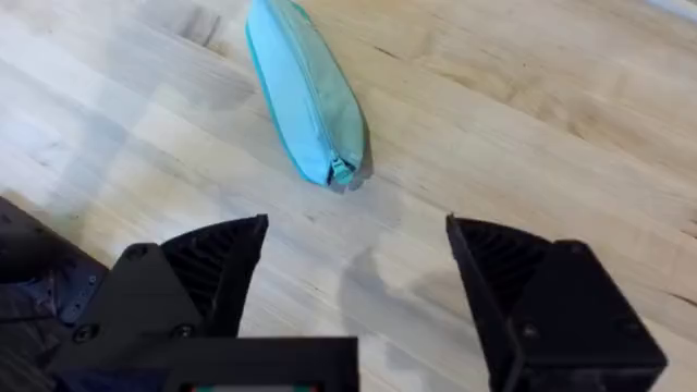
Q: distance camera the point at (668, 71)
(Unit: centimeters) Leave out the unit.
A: 41.7
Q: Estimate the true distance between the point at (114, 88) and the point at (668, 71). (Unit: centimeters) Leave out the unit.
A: 64.0
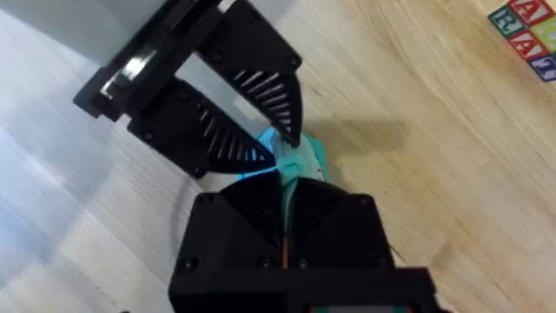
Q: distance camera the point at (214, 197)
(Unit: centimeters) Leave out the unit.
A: 16.6
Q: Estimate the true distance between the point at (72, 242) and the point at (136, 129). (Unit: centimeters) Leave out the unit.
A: 20.9
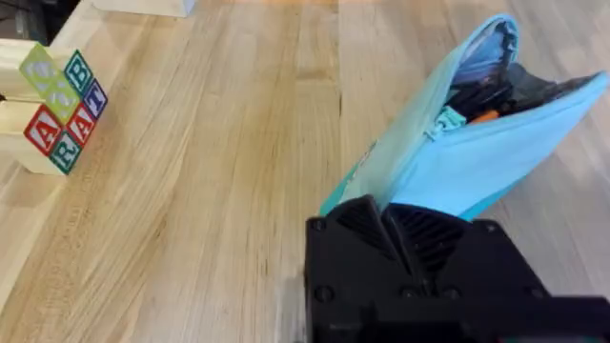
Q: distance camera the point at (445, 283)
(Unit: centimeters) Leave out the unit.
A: 10.7
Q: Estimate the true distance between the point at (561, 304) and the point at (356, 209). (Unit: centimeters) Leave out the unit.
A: 7.8
